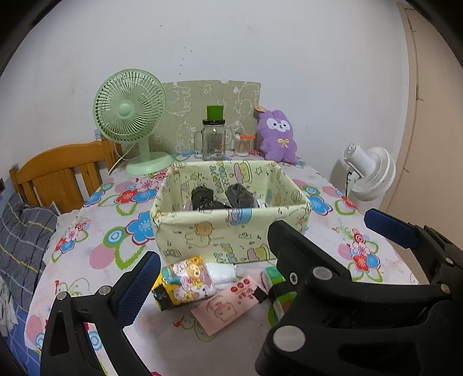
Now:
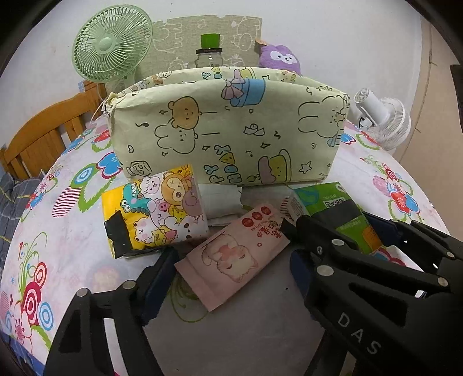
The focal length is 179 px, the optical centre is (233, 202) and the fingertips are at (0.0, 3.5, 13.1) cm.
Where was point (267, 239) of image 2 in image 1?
[244, 299]
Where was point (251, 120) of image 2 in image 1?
[243, 230]
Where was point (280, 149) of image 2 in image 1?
[261, 243]
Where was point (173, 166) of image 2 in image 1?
[193, 255]
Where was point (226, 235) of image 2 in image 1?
[220, 296]
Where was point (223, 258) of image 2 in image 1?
[218, 308]
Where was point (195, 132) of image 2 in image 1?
[209, 237]
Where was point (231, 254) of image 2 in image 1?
[222, 307]
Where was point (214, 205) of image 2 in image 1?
[219, 277]
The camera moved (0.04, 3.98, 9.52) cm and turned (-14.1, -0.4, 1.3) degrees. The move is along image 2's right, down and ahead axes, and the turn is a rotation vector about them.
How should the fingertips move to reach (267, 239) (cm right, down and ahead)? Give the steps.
Same point in image 1: (244, 299)
Lens distortion: too large to triangulate
Depth ≈ 12.1 cm
Right of the camera = (x − centre x) × depth ÷ focal length = (267 − 233) × 12.1 ÷ 179 = 2.3 cm
Down from the camera = (y − centre y) × depth ÷ focal length = (239 − 202) × 12.1 ÷ 179 = 2.5 cm
Offset = (right, down, depth) − fingertips = (2.3, 2.5, 12.1) − (0.0, 3.5, 13.1) = (2.3, -1.0, -1.0) cm
Is that point where the fingertips would close? maybe
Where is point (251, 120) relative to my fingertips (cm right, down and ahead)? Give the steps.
Same point in image 1: (243, 230)
Lens distortion: too large to triangulate
Depth ≈ 11.5 cm
Right of the camera ≈ 1.3 cm
Down from the camera ≈ -5.7 cm
Offset = (right, down, depth) − fingertips = (1.3, -5.7, 11.5) − (0.0, 3.5, 13.1) = (1.3, -9.2, -1.6) cm
Is that point where the fingertips would close? no
